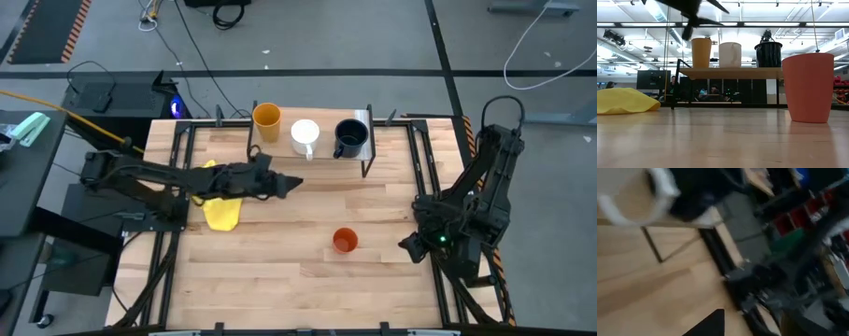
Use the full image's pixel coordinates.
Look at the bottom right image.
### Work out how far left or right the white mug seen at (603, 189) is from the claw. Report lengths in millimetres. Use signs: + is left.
+108

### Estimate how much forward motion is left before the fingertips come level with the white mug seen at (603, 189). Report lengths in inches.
2.8

